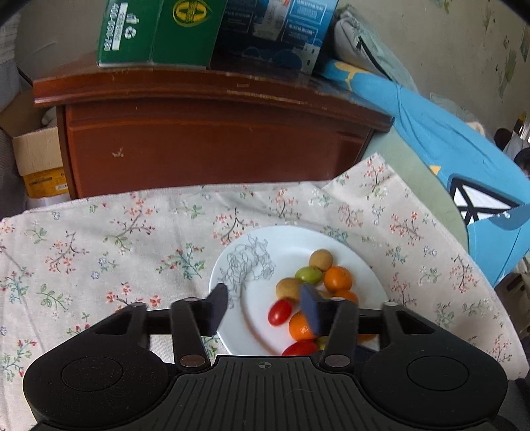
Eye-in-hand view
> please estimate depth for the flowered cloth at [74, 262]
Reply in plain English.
Measured from the camera, the flowered cloth at [74, 262] is 8.0 inches away.
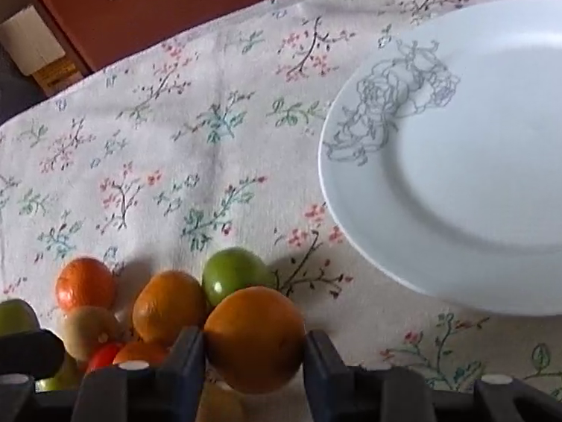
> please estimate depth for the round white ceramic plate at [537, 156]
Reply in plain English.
Measured from the camera, the round white ceramic plate at [537, 156] is 8.9 inches away.
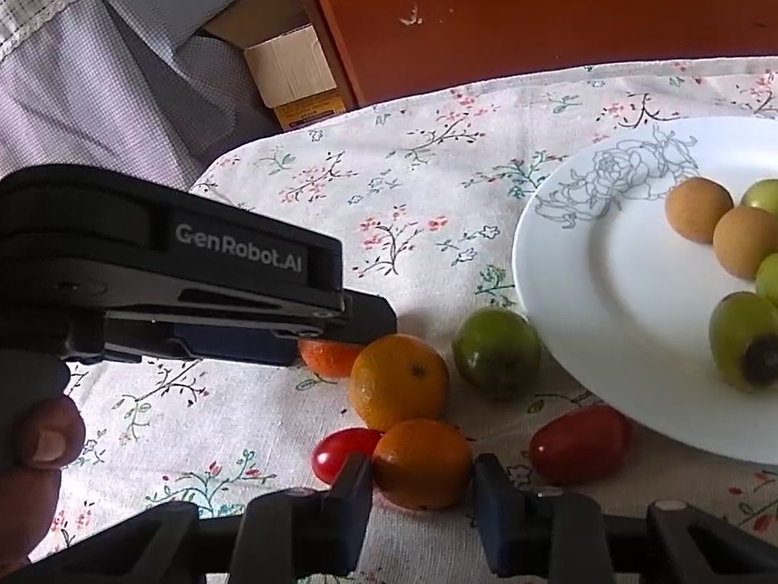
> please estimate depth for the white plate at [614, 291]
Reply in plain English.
Measured from the camera, the white plate at [614, 291] is 8.1 inches away.
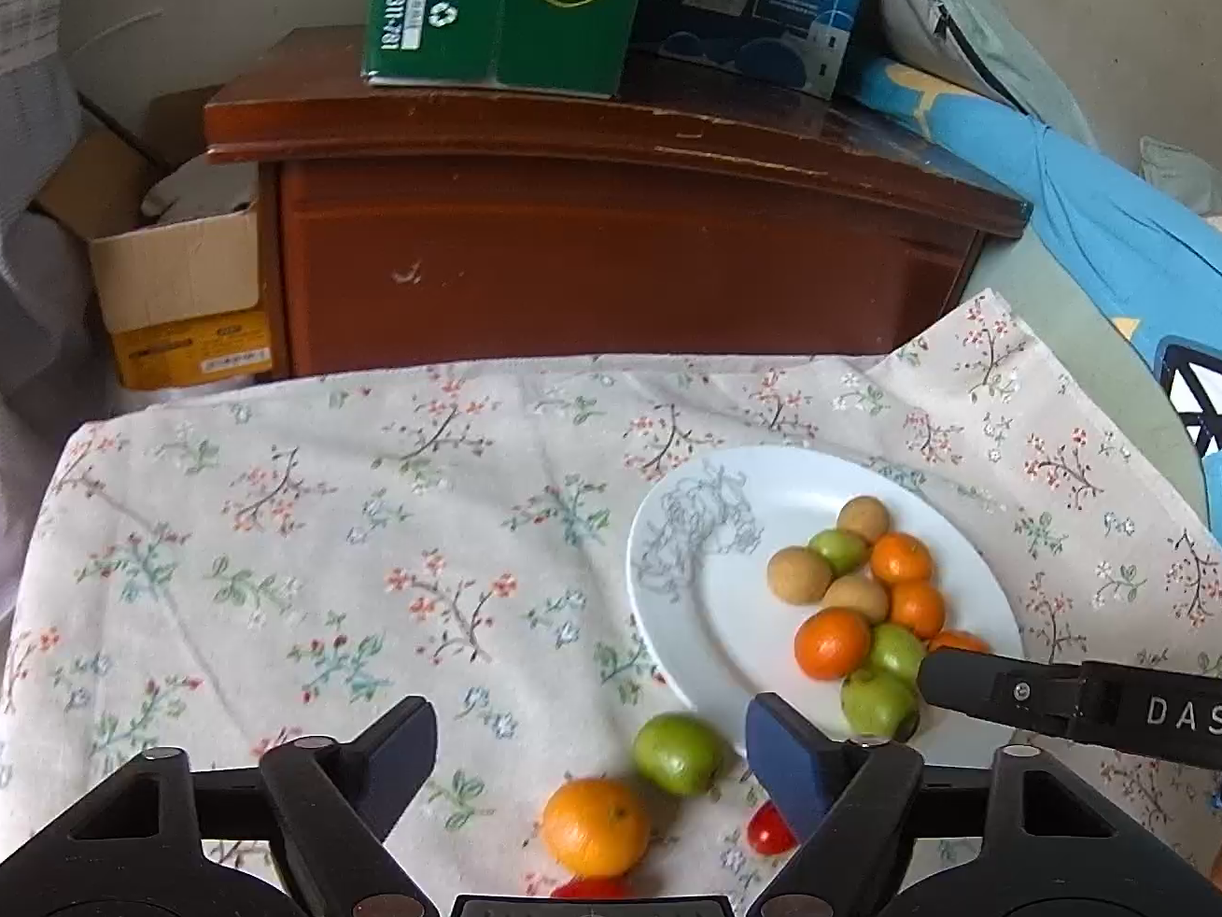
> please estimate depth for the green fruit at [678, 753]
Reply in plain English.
Measured from the camera, the green fruit at [678, 753] is 9.1 inches away.
